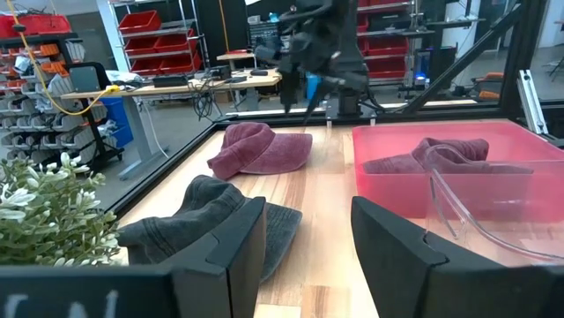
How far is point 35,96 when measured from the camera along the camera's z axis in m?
2.178

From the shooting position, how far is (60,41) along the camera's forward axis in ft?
7.199

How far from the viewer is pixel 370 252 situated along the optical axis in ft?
0.286

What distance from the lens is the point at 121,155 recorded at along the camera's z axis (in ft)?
8.794

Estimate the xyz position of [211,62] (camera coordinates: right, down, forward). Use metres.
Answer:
(-0.930, -1.267, 3.646)

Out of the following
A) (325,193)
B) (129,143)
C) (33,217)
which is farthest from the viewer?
(129,143)

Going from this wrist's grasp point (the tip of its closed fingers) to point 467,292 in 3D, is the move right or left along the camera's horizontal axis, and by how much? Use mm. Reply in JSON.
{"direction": "right", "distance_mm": 21}

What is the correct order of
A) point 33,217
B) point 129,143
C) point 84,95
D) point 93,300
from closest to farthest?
point 93,300
point 33,217
point 84,95
point 129,143

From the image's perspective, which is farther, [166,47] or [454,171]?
[166,47]

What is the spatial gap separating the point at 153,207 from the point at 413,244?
0.468 meters

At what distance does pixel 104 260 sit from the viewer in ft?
0.619

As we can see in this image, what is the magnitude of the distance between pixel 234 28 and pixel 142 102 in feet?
5.325

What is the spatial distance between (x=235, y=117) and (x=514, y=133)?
63.4 cm

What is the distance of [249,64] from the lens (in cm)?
333.1

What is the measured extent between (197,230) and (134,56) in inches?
153.05

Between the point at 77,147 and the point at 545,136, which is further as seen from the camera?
the point at 77,147

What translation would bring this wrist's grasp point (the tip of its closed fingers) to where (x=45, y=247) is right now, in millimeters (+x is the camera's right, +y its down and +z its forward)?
(-133, 25, 35)

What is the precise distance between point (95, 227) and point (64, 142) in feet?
8.663

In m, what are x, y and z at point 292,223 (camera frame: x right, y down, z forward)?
(0.010, 0.078, 0.359)

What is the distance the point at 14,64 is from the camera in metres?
2.200

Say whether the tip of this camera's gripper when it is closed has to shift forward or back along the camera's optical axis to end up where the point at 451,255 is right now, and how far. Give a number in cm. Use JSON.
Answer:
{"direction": "back", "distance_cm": 4.7}

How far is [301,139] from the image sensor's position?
1.806 feet

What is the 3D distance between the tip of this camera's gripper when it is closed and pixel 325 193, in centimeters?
34.3

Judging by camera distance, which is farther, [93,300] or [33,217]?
[33,217]

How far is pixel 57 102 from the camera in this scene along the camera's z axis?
86.19 inches

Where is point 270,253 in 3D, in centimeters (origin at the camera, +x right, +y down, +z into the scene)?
(-1.5, 10.2, 31.8)

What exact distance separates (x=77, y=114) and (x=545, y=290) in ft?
8.858
